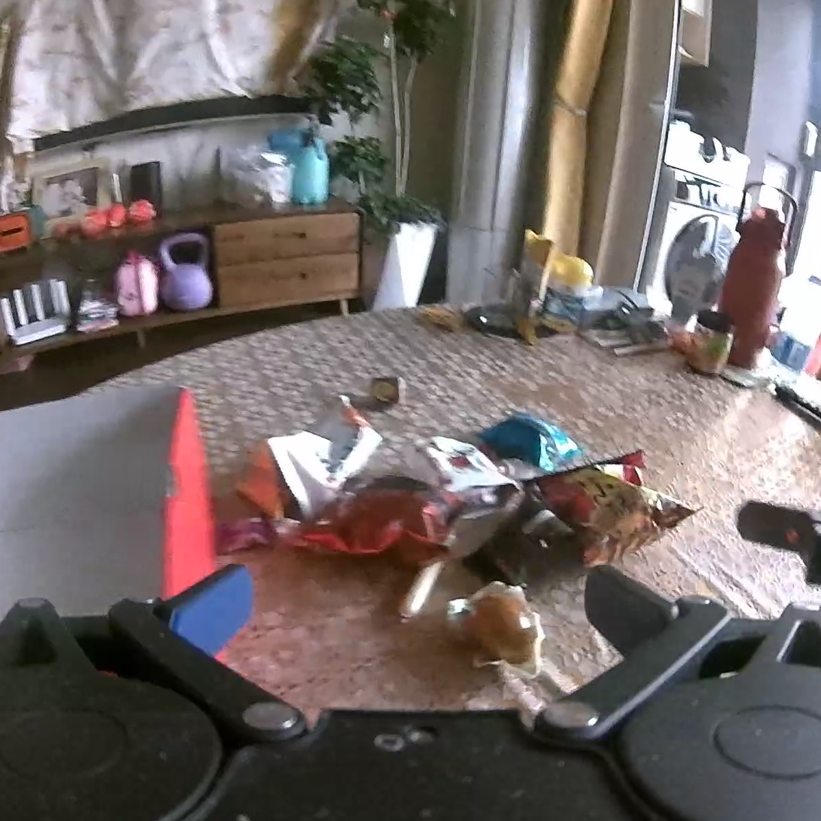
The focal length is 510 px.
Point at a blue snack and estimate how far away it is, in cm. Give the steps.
Location: (527, 438)
Edge pixels: (488, 428), (580, 454)
Size in pixels = √((580 - 488)² + (454 - 428)²) = 96 px
Physical size ≈ 8.8 cm
Depth = focal length × physical size / size in pixels = 510 × 8.8 / 96 = 46.8 cm
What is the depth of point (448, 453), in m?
0.408
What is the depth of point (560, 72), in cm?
135.8
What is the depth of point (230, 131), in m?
1.535
